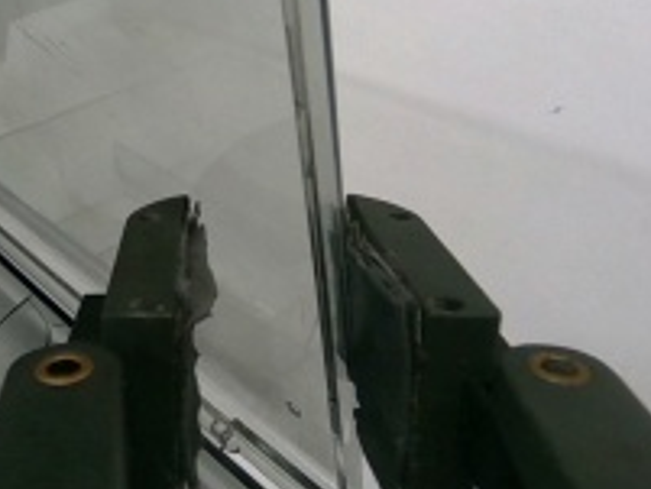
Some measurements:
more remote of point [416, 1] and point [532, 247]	point [416, 1]
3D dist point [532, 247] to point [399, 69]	9.4 cm
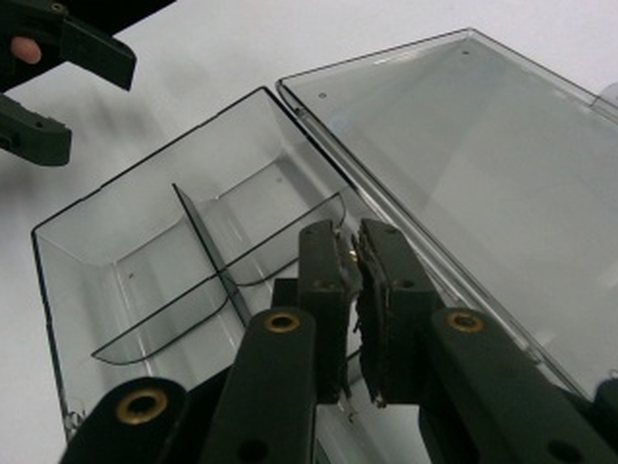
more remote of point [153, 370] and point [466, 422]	point [153, 370]
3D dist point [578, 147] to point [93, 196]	21.2 cm
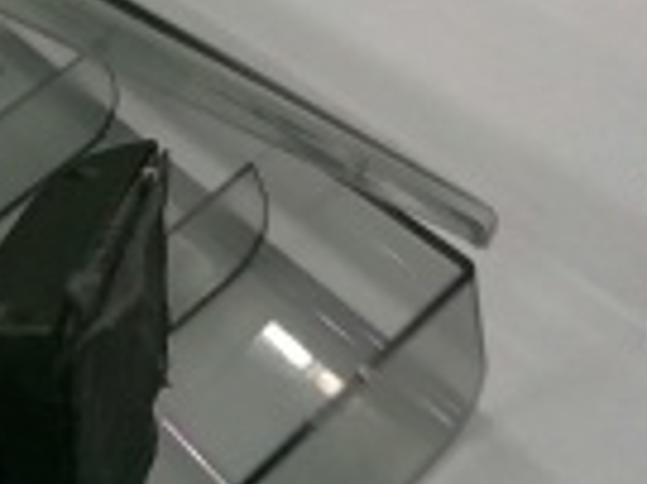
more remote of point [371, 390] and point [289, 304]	point [289, 304]
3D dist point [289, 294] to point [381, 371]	6.5 cm
